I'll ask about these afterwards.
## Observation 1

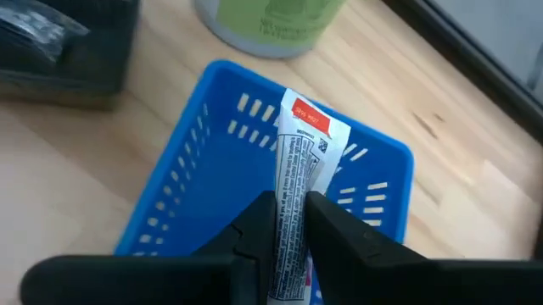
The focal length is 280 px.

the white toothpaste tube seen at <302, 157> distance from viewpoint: 10.2cm
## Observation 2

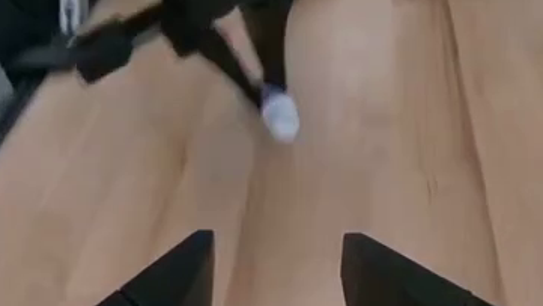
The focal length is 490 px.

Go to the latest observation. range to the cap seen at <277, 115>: 30.6cm
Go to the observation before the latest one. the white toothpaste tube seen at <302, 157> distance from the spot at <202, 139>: 7.1cm
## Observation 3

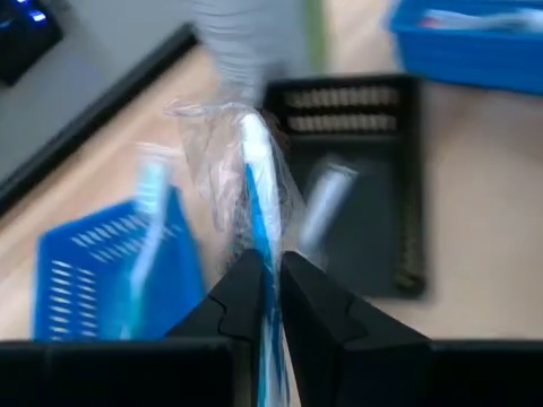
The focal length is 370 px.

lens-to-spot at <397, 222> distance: 25.8cm
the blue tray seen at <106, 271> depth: 28.9cm
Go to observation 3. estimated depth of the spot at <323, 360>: 6.6cm
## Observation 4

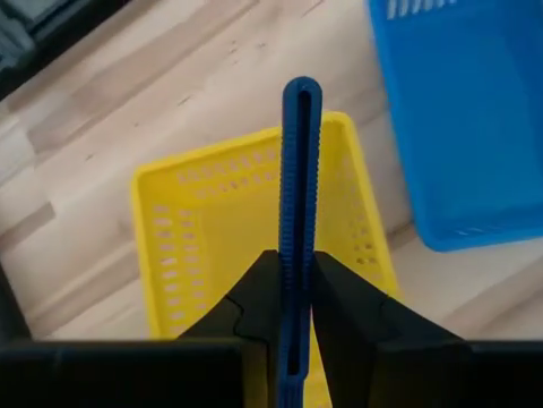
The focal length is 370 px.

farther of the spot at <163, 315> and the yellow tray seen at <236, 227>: The yellow tray seen at <236, 227>
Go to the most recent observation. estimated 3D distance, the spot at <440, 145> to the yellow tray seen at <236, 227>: 12.8cm
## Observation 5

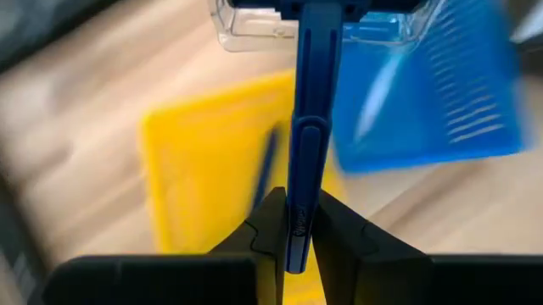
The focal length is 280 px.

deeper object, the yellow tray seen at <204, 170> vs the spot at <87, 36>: The spot at <87, 36>
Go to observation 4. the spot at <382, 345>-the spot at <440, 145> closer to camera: The spot at <382, 345>
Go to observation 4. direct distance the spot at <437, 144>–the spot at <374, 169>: 3.7cm
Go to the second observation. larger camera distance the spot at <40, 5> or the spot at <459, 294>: The spot at <40, 5>
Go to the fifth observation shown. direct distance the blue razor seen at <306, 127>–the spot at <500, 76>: 17.3cm
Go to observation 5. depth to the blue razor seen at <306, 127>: 6.9cm
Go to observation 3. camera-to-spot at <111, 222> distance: 26.0cm
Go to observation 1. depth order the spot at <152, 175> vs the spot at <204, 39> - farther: The spot at <204, 39>
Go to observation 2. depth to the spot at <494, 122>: 32.6cm
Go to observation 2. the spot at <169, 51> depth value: 41.6cm
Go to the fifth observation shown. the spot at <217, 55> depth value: 24.6cm
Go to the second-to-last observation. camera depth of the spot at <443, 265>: 20.5cm
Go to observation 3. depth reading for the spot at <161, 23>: 188.0cm
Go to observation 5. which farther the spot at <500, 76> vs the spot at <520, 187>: The spot at <520, 187>
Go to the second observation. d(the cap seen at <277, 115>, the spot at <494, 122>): 14.1cm
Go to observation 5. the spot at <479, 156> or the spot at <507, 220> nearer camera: The spot at <479, 156>
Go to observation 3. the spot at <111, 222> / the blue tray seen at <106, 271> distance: 5.4cm
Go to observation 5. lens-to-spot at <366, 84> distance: 23.0cm
